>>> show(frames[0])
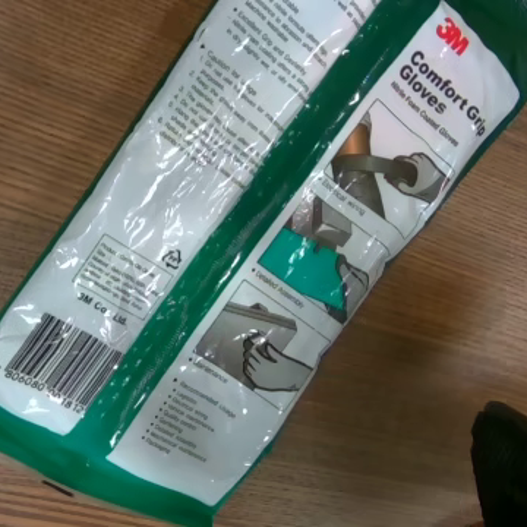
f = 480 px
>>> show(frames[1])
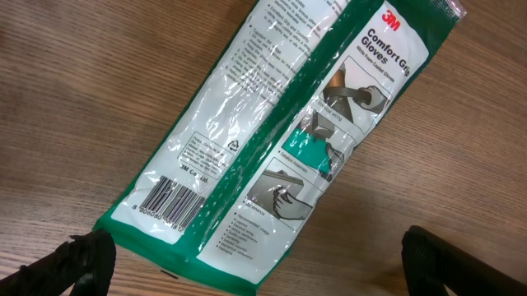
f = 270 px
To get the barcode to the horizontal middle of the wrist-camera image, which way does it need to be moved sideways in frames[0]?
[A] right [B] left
A
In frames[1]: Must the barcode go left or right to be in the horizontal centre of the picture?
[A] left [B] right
B
